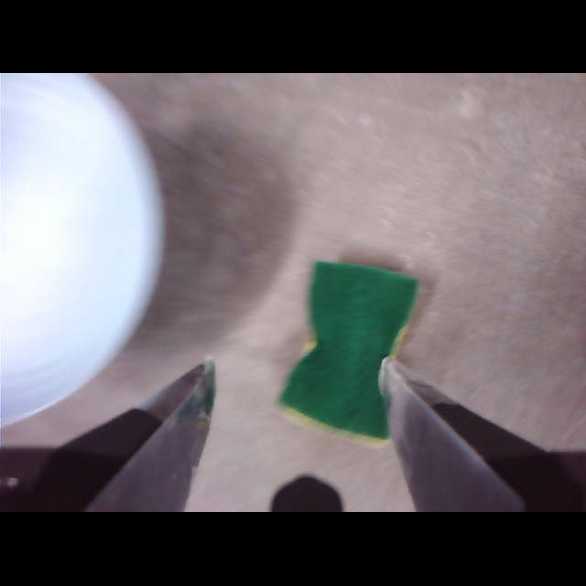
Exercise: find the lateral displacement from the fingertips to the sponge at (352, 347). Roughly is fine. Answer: Right by 3 cm
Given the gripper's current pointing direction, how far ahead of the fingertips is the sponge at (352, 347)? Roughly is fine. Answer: 11 cm
